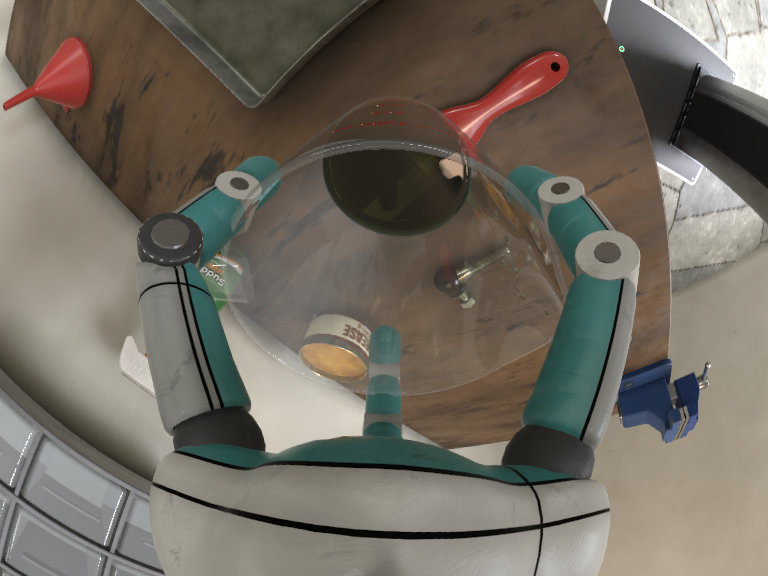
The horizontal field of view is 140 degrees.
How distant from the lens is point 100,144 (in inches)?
11.65

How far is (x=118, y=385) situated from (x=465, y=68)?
0.535 m

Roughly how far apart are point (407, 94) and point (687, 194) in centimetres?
153.6

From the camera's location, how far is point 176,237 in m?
0.064

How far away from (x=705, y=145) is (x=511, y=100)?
867 millimetres

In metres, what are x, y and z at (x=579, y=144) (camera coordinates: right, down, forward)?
(0.180, -0.132, 0.229)

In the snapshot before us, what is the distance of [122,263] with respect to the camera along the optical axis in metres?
0.358

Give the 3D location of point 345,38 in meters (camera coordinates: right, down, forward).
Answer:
(-0.032, -0.210, 0.204)

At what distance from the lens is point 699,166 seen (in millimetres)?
623

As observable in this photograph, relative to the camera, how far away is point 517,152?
0.823ft

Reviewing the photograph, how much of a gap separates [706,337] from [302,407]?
73.54 inches

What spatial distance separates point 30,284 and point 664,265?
835mm

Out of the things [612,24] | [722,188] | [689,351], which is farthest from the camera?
[689,351]

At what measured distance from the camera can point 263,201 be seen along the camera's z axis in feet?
0.338

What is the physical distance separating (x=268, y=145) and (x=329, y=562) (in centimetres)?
33.8

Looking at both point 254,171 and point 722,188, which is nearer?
point 254,171

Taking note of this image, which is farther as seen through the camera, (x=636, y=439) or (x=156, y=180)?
(x=636, y=439)

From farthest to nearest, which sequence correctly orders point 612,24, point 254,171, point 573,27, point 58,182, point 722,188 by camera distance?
point 722,188
point 612,24
point 58,182
point 573,27
point 254,171

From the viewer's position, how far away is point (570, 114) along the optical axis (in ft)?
0.697

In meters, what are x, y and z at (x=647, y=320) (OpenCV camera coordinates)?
(0.398, 0.049, 0.354)

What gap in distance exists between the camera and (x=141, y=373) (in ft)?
0.828

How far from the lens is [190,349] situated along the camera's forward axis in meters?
0.052

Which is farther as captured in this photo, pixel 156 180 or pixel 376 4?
pixel 156 180
